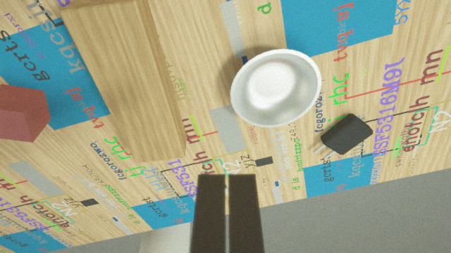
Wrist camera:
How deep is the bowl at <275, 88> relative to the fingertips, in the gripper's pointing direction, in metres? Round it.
Looks like 0.14 m.

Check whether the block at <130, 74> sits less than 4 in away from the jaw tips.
no

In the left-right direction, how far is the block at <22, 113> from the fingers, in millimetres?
It comes to 168 mm left.

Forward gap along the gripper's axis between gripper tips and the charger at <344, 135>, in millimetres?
The charger at <344, 135> is 137 mm ahead.

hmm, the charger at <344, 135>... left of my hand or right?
I'd say right.

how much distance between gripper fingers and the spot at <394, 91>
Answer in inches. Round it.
Approximately 9 in.

